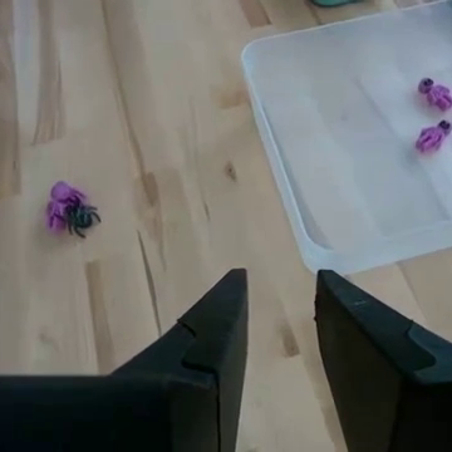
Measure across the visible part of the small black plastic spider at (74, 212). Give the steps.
Actual span ~ 2.4 cm
Edges: (67, 204), (89, 227)
Apparent span = sqrt((89 - 67)**2 + (227 - 204)**2) = 32 px
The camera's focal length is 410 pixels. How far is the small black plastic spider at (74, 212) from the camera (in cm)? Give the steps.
Distance from the camera = focal length * actual span / apparent span = 410 * 2.4 / 32 = 30.8 cm
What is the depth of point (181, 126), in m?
0.363
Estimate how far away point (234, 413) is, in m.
0.078
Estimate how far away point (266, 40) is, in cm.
31.0
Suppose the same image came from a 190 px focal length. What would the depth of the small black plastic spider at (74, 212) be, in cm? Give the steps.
Distance from the camera = focal length * actual span / apparent span = 190 * 2.4 / 32 = 14.2 cm
